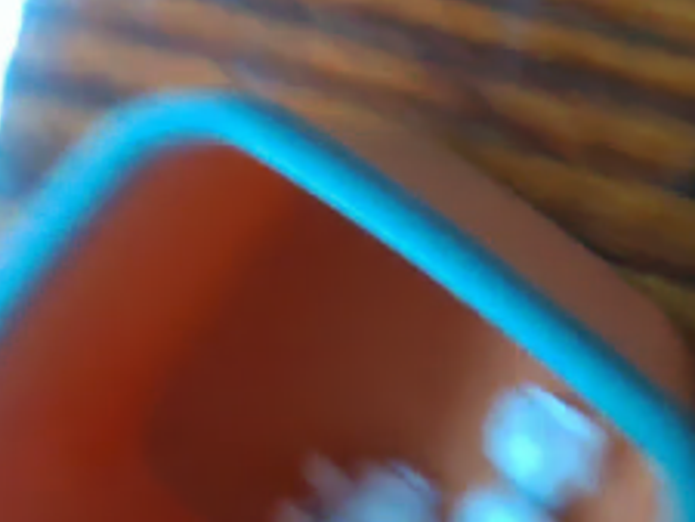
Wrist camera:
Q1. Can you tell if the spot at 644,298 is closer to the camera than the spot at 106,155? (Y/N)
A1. N

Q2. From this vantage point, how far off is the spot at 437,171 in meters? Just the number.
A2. 0.390

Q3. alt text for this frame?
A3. Blurry close-up of a reddish-brown container with a bright blue rim on a striped brown surface.

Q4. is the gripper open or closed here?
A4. Can't tell, the gripper's fingers aren't clearly visible in this frame.

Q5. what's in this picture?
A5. It shows a blurry close-up of a rounded corner of a reddish container with a blue rim, with some pale shiny shapes near the bottom and a brown streaked surface behind.

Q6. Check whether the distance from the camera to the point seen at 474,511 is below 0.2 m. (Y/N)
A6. N

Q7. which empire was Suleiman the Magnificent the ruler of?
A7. The Ottoman Empire

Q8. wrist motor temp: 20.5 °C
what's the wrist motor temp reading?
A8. 20.5 °C

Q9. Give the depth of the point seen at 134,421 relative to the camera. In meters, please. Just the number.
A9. 0.452

